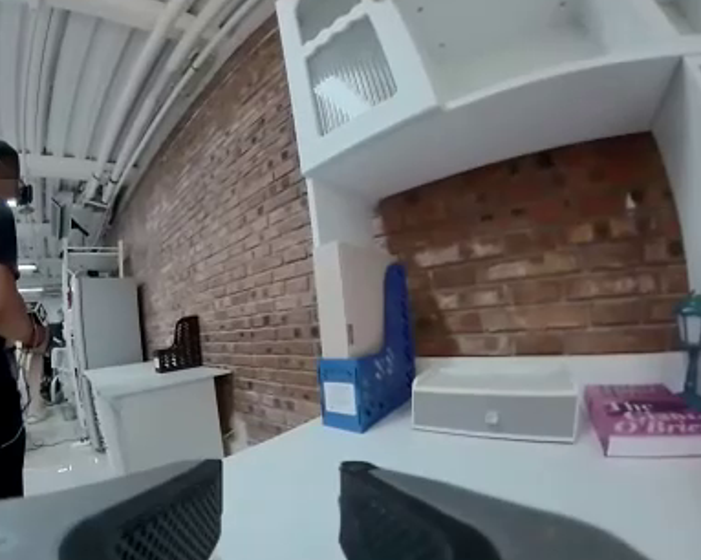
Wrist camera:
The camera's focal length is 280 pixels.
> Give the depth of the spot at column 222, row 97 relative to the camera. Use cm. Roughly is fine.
136 cm
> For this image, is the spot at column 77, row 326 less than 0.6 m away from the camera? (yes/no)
no
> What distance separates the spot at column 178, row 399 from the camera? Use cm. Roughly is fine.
97 cm
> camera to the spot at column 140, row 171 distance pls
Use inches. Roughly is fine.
82 in
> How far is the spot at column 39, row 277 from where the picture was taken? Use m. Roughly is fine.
2.84 m
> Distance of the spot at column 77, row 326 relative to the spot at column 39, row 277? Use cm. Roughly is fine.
339 cm
